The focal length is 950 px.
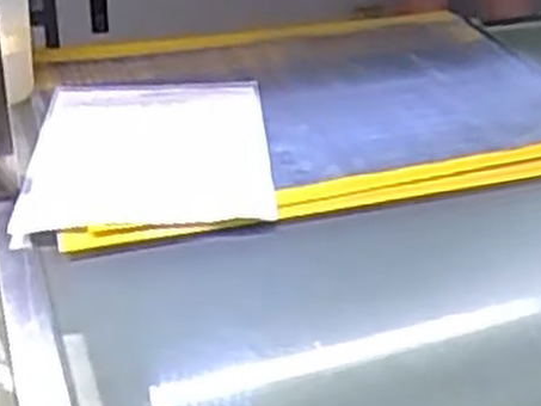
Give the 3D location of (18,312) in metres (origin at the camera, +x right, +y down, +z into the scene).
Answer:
(-0.185, 0.080, 0.747)

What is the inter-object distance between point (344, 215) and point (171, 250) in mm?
154

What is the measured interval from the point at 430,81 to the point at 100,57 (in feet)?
1.218

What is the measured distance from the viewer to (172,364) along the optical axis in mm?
1033

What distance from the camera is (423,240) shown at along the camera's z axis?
896 mm

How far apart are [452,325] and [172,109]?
40.7 cm

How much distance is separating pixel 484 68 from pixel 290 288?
0.372m

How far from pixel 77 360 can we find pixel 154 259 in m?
0.150

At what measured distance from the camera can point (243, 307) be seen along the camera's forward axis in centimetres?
90.9

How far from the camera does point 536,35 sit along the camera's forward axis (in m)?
1.224

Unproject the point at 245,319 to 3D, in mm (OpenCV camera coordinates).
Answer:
(-23, 110, 931)

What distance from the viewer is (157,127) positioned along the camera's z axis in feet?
3.353

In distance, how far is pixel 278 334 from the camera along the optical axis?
0.981m

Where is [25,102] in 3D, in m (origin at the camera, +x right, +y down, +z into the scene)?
(-0.244, -0.103, 0.992)

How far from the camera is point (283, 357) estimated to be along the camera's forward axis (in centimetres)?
108.1

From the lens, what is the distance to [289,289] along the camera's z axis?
35.61 inches

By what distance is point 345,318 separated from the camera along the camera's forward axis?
3.198 feet

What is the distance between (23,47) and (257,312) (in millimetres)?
365
